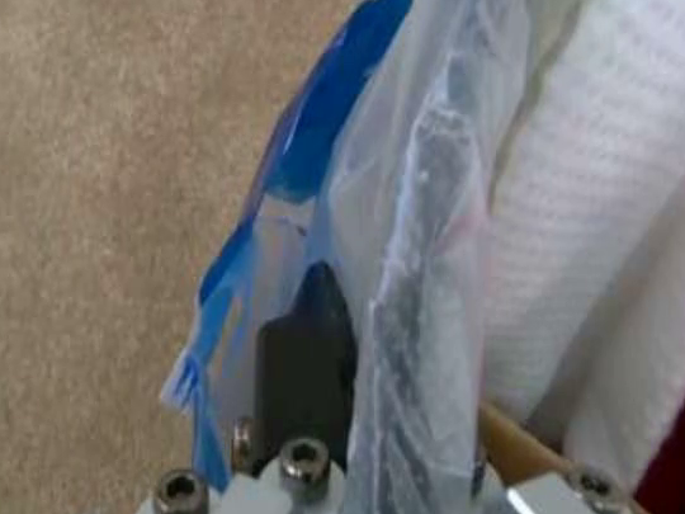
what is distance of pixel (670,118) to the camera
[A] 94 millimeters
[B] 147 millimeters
B
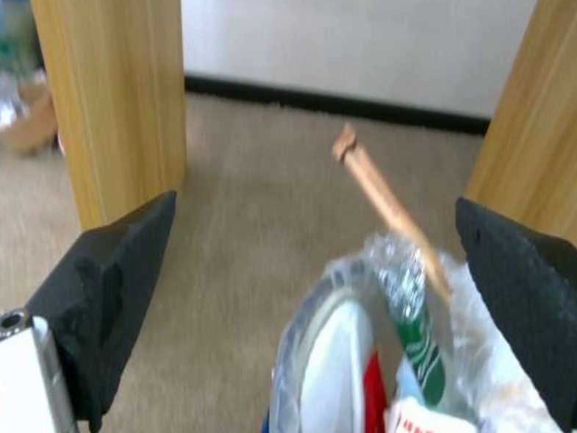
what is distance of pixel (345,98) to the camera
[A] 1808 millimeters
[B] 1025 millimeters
B
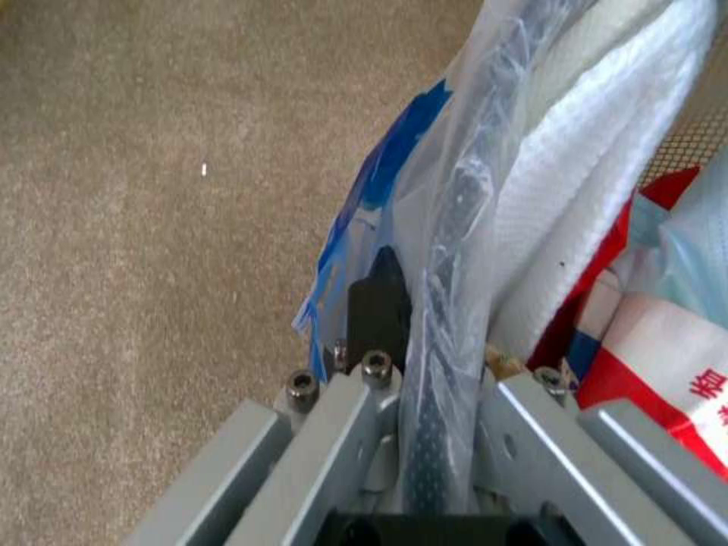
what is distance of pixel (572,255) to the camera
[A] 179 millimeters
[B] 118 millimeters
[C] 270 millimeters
B
